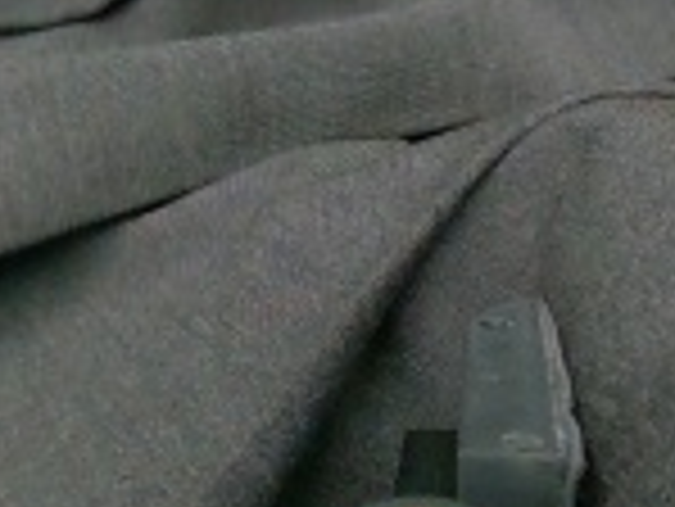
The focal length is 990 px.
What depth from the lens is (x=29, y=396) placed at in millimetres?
175

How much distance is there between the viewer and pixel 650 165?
136 millimetres

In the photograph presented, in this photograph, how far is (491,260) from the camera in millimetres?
157

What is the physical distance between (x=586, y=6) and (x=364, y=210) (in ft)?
0.36

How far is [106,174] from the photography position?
20.1 cm

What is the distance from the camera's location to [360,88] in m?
0.21

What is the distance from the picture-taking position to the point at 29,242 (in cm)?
19.6

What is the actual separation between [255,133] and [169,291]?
0.04m

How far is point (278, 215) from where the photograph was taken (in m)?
0.18

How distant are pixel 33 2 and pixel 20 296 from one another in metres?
0.09

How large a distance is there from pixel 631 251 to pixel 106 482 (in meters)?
0.09

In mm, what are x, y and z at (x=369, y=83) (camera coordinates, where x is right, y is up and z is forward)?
(8, 36, 212)

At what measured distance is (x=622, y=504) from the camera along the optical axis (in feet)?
0.29

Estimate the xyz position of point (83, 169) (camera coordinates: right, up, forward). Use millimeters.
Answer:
(-47, 16, 201)

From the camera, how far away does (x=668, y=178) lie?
5.16 inches

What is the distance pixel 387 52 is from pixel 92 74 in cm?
6.0

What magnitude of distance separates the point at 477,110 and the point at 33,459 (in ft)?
0.38

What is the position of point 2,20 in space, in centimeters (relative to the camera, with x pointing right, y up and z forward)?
(-7.5, 5.3, 24.7)
